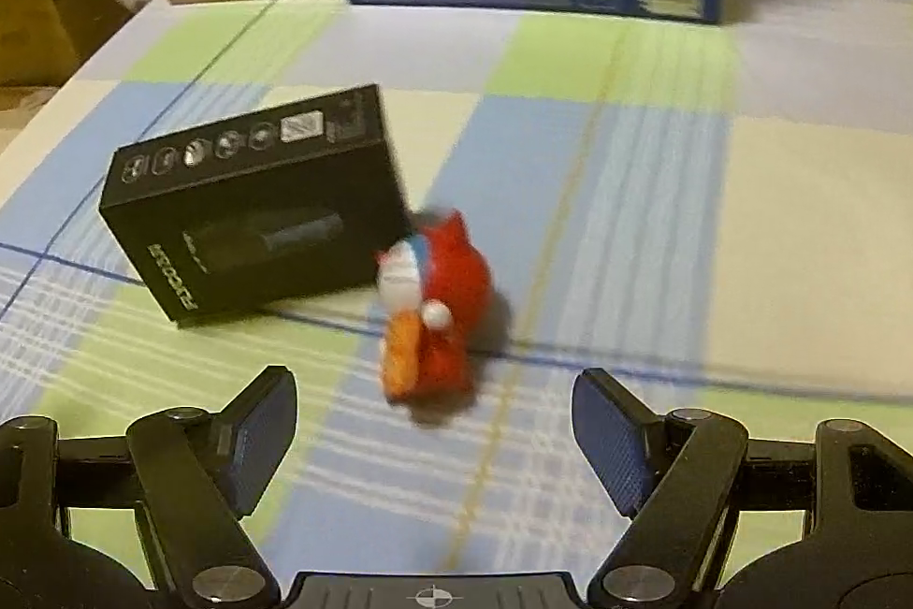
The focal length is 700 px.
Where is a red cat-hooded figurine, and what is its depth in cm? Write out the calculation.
Pixel: (431, 278)
Opposite edges: (432, 226), (439, 394)
Apparent size = sqrt((439 - 432)^2 + (394 - 226)^2) = 168 px
True size: about 6.5 cm
Distance = focal length * true size / apparent size = 700 * 6.5 / 168 = 27.1 cm
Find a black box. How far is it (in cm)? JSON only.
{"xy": [239, 214], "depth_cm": 28.5}
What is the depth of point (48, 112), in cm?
50.0
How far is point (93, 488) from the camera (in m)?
0.08
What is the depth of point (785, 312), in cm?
27.2
